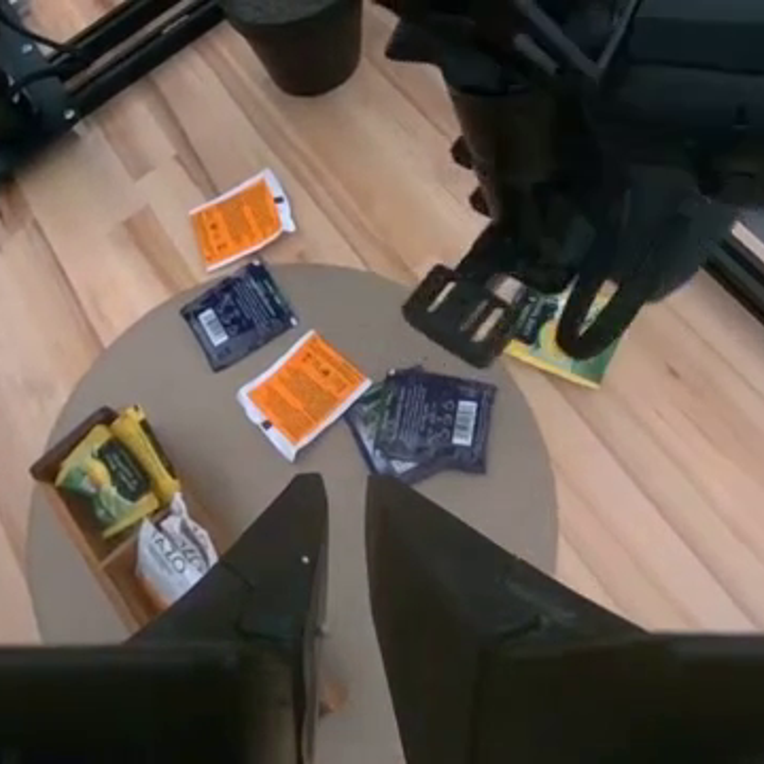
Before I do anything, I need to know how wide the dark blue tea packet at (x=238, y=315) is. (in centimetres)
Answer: 7.2 cm
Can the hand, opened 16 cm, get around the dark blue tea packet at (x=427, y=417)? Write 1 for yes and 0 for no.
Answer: 1
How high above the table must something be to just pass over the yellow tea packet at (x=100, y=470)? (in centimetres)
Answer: 7.1 cm
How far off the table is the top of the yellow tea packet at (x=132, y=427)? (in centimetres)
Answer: 8.2 cm
